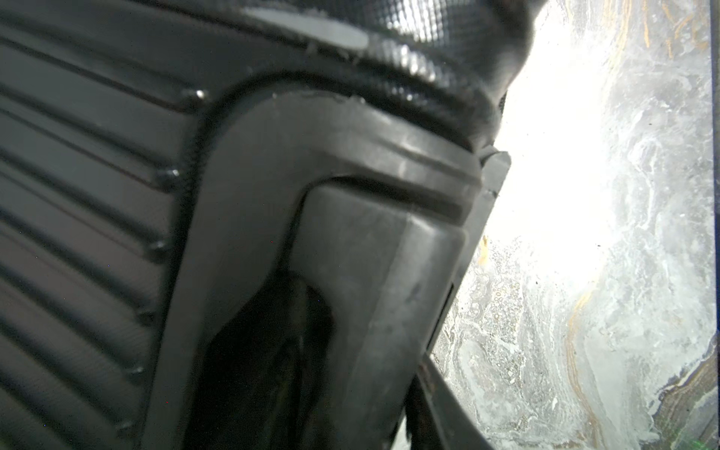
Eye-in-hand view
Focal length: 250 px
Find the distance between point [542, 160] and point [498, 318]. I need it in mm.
145
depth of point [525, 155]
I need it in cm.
22.7
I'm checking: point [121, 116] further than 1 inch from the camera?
Yes.
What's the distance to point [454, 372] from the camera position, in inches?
10.3
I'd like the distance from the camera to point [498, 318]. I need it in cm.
24.6
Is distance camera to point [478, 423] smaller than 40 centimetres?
Yes.
